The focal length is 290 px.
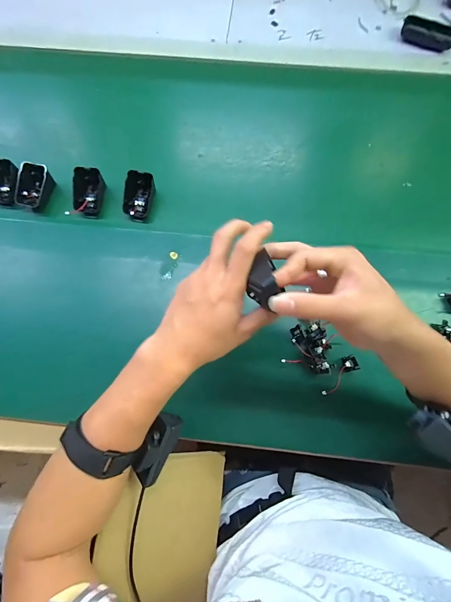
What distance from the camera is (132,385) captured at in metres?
0.25

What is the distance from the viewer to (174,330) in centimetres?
26.3

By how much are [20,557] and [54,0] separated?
3.361 feet

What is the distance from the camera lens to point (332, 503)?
393 mm

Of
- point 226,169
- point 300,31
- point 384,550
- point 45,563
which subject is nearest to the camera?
point 45,563

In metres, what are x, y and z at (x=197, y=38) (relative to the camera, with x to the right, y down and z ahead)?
(-0.059, -0.557, 0.621)

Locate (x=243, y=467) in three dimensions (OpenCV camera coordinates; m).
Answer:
(0.030, 0.275, 0.483)

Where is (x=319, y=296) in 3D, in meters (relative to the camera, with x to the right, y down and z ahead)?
(0.074, -0.003, 0.232)

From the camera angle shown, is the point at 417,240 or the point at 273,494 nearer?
the point at 273,494

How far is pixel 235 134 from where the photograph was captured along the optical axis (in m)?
0.56

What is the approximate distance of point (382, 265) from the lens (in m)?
0.45

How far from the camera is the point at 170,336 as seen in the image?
0.26 m

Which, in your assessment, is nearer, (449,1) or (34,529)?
(34,529)

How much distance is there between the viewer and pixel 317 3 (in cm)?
67.6

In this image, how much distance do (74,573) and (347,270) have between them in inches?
14.00

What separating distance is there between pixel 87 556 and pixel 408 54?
0.97 m

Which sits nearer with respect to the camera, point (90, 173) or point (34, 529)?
point (34, 529)

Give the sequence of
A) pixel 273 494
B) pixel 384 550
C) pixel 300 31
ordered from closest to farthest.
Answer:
pixel 384 550
pixel 273 494
pixel 300 31

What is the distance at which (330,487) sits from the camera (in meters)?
0.44

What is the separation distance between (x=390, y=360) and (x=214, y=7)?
32.68 inches

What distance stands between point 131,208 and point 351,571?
0.53 metres

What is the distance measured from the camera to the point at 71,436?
268 millimetres

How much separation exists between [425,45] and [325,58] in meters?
0.21
